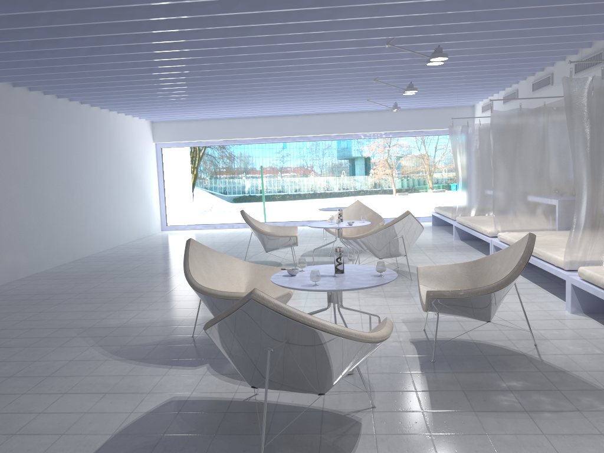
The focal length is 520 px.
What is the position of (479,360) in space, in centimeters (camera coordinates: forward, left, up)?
(326, -111, -84)

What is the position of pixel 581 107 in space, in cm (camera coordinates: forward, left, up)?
(405, -217, 93)

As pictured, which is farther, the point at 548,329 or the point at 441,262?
the point at 441,262

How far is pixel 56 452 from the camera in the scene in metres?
2.36

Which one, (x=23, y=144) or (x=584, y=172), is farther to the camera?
(x=23, y=144)

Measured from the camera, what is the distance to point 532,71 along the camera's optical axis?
23.7 feet

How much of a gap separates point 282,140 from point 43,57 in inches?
263

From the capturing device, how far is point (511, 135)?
6245mm

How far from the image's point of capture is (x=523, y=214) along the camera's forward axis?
633 cm

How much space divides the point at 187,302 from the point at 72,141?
449 centimetres

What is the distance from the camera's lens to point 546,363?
3166 millimetres

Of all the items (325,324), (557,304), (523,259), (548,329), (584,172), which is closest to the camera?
(325,324)

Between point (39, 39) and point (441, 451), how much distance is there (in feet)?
14.8

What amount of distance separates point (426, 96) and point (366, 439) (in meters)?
8.01

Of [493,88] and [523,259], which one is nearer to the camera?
[523,259]

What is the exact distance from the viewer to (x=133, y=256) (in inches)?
324

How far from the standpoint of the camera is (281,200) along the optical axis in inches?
527

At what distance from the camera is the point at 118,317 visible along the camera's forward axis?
4.63 meters

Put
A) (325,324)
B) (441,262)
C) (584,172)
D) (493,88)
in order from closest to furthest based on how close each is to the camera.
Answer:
(325,324) < (584,172) < (441,262) < (493,88)

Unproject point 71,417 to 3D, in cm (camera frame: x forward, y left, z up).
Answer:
(271, 120, -99)

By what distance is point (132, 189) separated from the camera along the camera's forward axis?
1043 cm

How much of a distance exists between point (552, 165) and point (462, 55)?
1709mm

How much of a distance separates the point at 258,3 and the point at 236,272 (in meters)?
2.07
